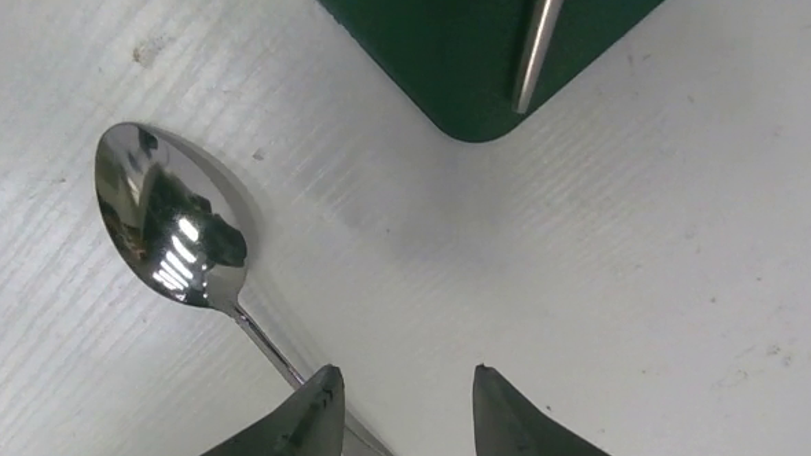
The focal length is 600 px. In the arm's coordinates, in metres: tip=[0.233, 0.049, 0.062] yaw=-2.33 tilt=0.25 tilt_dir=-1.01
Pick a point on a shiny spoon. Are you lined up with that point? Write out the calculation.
Shiny spoon: pixel (171, 201)
Spot straight below the gripper: (400, 268)
Gap right in the image ≈ -0.064 m
Gap up in the image ≈ 0.029 m
Image right, in the arm's axes = (cos(yaw), sin(yaw)) = (cos(-2.33), sin(-2.33)) = (-0.688, -0.725)
Image up, in the arm's axes = (-sin(yaw), cos(yaw)) = (0.725, -0.688)
Move = gap right × image right + gap up × image up = -0.064 × (-0.688, -0.725) + 0.029 × (0.725, -0.688) = (0.065, 0.026) m
Goal = tip + move = (0.233, 0.049) + (0.065, 0.026) = (0.298, 0.075) m
Distance to move = √(0.065² + 0.026²) = 0.070 m
Lined up (within 0.02 m)? 0.070 ≥ 0.02, so no
